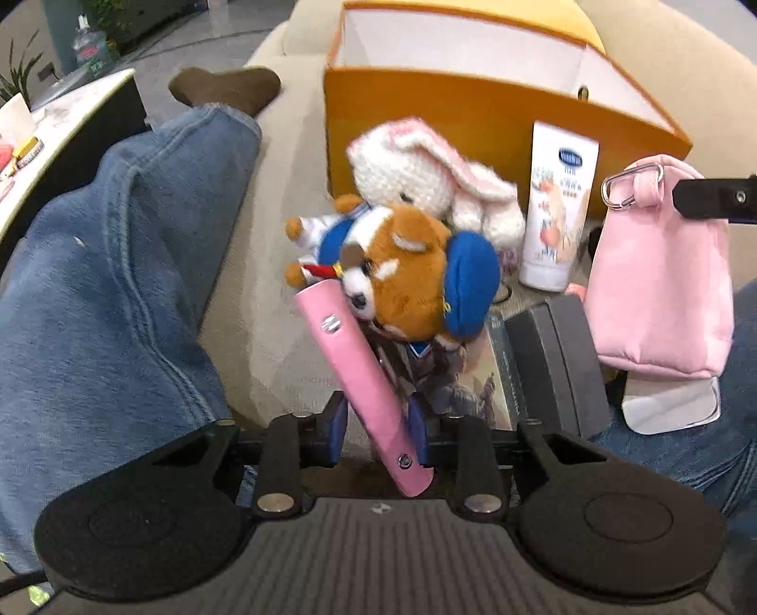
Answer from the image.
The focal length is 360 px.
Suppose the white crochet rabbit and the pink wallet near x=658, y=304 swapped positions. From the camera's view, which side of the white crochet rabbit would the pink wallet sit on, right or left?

left

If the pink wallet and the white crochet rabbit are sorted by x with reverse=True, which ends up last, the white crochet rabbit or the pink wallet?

the white crochet rabbit

